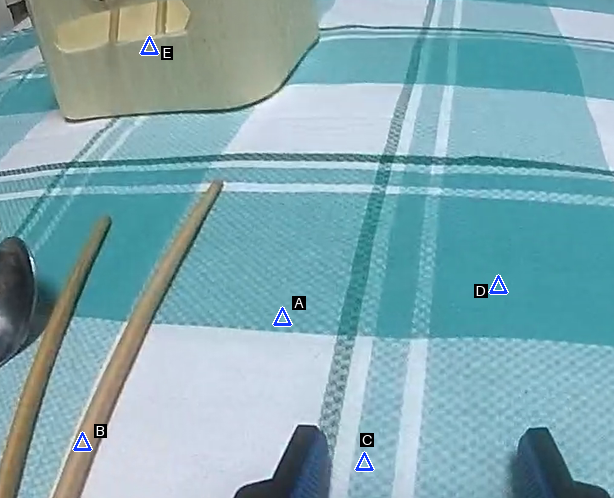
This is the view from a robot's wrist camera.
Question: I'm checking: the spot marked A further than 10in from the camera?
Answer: no

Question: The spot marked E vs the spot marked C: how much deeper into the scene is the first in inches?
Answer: 5.3in

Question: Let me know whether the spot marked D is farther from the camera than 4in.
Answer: yes

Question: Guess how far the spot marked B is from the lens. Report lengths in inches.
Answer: 5.5in

